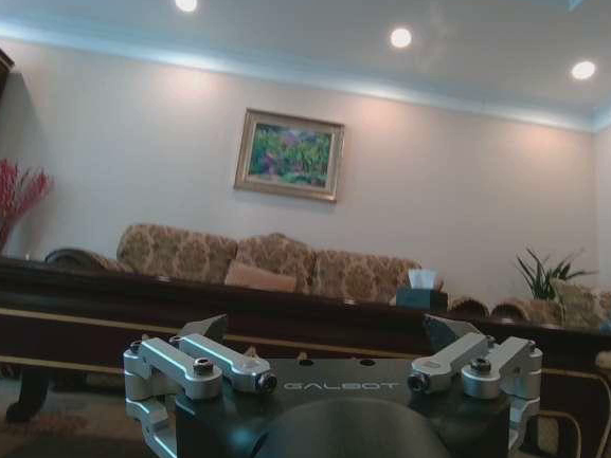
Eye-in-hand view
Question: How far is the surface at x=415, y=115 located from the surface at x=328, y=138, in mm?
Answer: approximately 786 millimetres

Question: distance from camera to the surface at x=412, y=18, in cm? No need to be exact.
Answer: approximately 286 centimetres

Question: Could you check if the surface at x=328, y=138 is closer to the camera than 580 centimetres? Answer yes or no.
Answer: yes

